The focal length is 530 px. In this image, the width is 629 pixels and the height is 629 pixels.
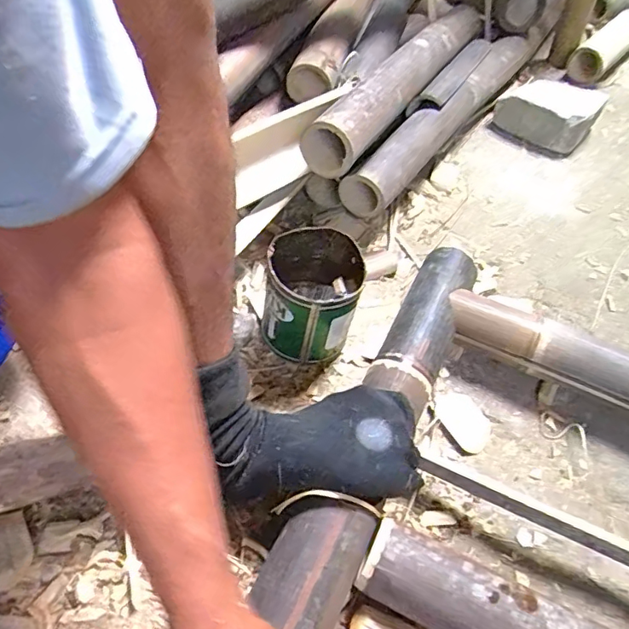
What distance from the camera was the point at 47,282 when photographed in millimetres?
258

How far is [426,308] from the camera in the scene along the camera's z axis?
1.833 feet

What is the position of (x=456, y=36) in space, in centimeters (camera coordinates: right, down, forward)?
(21.9, -43.0, 81.4)

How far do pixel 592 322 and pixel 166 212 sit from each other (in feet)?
1.817

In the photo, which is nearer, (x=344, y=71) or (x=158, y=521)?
(x=158, y=521)

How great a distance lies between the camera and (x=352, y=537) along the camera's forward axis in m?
0.413

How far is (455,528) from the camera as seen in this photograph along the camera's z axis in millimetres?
489

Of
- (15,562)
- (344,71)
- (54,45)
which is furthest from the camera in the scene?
(344,71)

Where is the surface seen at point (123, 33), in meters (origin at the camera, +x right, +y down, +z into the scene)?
(-0.086, -0.126, 0.237)

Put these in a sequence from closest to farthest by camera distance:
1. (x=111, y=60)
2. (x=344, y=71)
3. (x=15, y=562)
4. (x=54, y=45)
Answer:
(x=54, y=45) < (x=111, y=60) < (x=15, y=562) < (x=344, y=71)

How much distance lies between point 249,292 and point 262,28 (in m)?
0.367

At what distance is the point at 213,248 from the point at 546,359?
37.6 cm

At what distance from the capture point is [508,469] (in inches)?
20.93

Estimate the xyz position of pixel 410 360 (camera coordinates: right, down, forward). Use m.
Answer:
(0.094, 0.045, 0.516)

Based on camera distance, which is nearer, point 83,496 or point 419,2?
point 83,496

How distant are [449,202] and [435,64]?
0.193 m

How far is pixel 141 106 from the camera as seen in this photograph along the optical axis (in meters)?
0.247

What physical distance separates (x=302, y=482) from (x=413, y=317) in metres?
0.224

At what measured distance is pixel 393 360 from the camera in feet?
1.694

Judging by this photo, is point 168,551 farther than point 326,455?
No

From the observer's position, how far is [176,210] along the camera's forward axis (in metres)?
0.324

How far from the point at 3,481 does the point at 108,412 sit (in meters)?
0.259

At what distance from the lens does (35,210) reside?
0.743 ft
